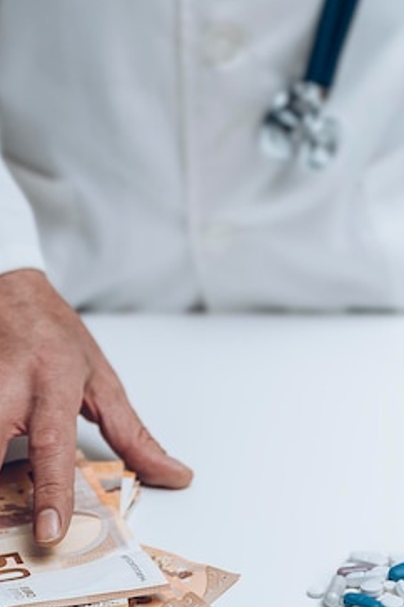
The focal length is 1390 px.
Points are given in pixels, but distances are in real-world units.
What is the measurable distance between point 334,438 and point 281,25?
0.37 metres

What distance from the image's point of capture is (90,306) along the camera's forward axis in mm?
1325

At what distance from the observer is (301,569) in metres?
0.91

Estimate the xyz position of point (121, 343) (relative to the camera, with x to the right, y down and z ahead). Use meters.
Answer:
(-0.07, 0.04, 1.25)

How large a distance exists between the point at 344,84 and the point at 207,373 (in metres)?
0.28

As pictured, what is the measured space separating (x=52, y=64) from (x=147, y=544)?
47 centimetres

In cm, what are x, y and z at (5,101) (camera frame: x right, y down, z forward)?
(-18, -18, 124)

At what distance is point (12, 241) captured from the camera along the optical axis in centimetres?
113

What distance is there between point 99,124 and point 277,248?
0.65ft

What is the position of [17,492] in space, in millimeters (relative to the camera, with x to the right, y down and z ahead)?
(-134, 136, 1014)

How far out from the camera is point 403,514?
0.97 metres

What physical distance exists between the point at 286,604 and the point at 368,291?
490mm

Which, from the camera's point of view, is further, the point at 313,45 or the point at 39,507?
the point at 313,45

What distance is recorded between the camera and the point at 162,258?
4.18 feet

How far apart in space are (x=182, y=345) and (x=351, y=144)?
0.23 m

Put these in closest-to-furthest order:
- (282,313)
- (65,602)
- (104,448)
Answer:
(65,602) → (104,448) → (282,313)

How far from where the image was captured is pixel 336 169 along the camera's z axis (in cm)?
124

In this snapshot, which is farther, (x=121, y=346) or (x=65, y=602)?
(x=121, y=346)

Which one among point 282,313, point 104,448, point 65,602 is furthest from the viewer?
point 282,313

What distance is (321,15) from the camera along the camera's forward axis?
119 cm

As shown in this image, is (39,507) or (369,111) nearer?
(39,507)

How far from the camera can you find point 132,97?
1.21 m

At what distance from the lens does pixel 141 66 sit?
120 cm
